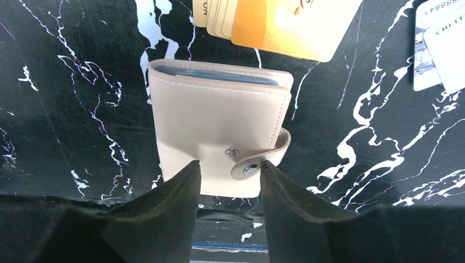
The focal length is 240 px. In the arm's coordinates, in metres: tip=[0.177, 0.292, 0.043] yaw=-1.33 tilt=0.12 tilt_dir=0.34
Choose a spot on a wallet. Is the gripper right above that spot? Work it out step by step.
Wallet: at (220, 103)
Spot straight below the gripper: (230, 158)
Offset right in the image ≈ -0.005 m
Offset up in the image ≈ 0.041 m
Image right, in the arm's axes = (cos(yaw), sin(yaw)) = (cos(-1.33), sin(-1.33)) = (0.238, -0.971)
Image up, in the arm's axes = (-sin(yaw), cos(yaw)) = (0.971, 0.238)
Move = offset right × image right + offset up × image up = -0.005 × (0.238, -0.971) + 0.041 × (0.971, 0.238) = (0.039, 0.015) m
Goal = tip + move = (0.177, 0.292) + (0.039, 0.015) = (0.216, 0.307) m
Distance to move = √(0.039² + 0.015²) = 0.042 m
Lined up (within 0.02 m)? 0.042 ≥ 0.02, so no
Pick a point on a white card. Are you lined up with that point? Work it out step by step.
White card: at (444, 35)
Spot straight below the gripper: (230, 158)
Offset right in the image ≈ 0.107 m
Offset up in the image ≈ 0.072 m
Image right, in the arm's axes = (cos(yaw), sin(yaw)) = (cos(-1.33), sin(-1.33)) = (0.238, -0.971)
Image up, in the arm's axes = (-sin(yaw), cos(yaw)) = (0.971, 0.238)
Move = offset right × image right + offset up × image up = 0.107 × (0.238, -0.971) + 0.072 × (0.971, 0.238) = (0.095, -0.087) m
Goal = tip + move = (0.177, 0.292) + (0.095, -0.087) = (0.272, 0.205) m
Distance to move = √(0.095² + (-0.087)²) = 0.129 m
Lined up (within 0.02 m)? 0.129 ≥ 0.02, so no
